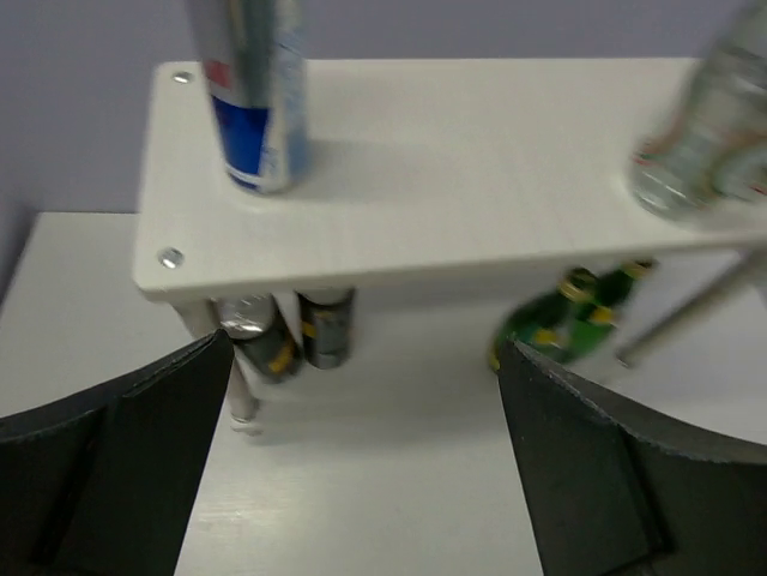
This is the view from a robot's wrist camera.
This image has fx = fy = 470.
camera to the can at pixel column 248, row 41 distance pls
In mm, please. 204 mm
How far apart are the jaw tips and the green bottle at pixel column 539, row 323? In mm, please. 339 mm
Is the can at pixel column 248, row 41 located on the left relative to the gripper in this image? yes
